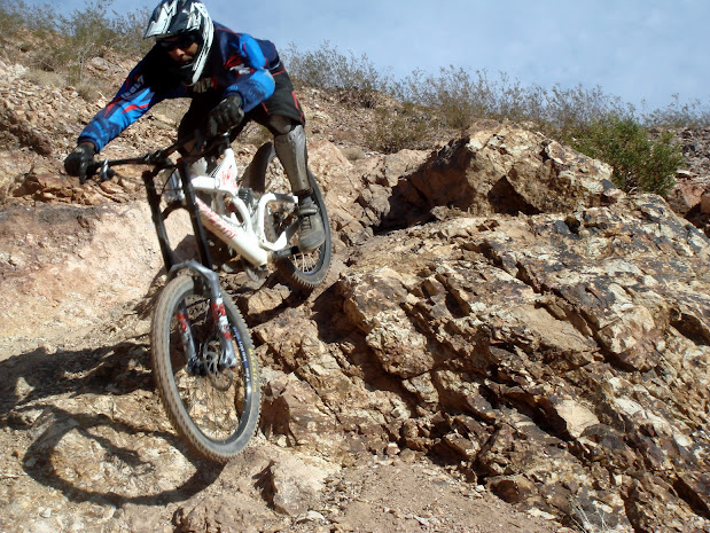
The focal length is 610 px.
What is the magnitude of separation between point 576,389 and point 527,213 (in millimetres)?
2052

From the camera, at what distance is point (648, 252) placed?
14.6ft

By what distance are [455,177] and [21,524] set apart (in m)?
4.13

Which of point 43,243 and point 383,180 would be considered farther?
point 383,180

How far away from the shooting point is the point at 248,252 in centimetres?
344

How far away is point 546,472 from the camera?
10.1 ft

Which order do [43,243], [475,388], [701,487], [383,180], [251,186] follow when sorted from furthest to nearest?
1. [383,180]
2. [43,243]
3. [251,186]
4. [475,388]
5. [701,487]

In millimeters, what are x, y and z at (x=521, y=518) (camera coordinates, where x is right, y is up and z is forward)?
(790, -1199, 2892)

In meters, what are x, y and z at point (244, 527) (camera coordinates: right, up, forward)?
(-0.50, -1.19, 2.78)

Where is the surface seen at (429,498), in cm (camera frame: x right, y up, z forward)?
(37, -114, 300)

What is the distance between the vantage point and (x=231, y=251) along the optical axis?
3.46 metres

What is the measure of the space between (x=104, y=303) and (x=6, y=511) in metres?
2.89

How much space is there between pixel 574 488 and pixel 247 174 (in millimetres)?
2793

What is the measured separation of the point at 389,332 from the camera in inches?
148

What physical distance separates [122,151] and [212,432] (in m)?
5.55

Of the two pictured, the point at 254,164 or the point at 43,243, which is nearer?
the point at 254,164

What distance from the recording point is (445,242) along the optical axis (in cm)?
457

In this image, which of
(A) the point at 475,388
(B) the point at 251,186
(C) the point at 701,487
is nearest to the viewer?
(C) the point at 701,487

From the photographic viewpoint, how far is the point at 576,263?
4153 mm

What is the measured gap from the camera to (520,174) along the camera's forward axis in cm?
515

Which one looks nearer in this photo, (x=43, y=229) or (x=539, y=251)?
(x=539, y=251)

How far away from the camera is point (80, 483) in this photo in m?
3.00

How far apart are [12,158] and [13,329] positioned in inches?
108
